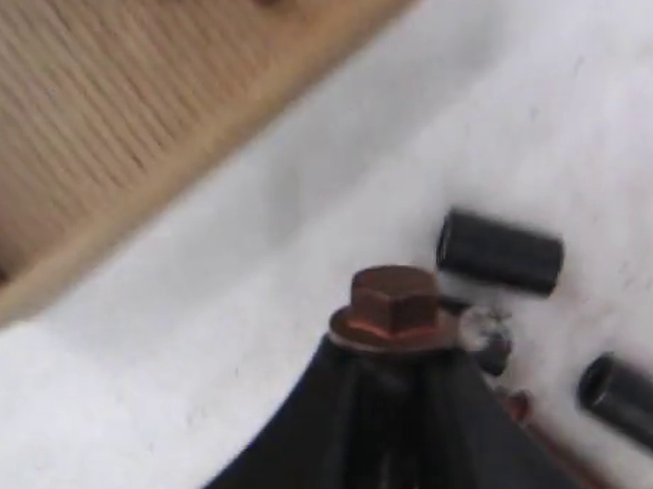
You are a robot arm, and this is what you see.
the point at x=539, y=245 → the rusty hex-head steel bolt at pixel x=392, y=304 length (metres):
0.133
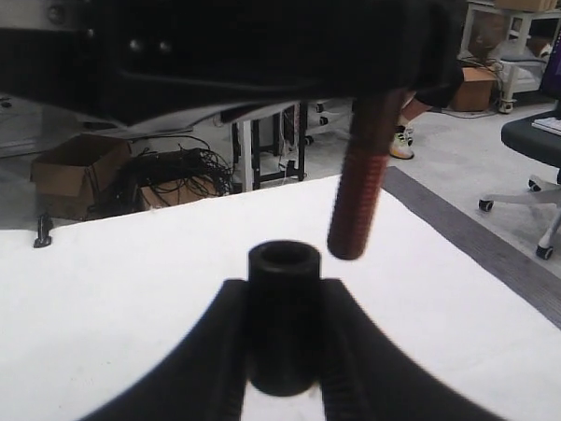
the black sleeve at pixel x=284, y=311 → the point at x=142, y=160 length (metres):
2.091
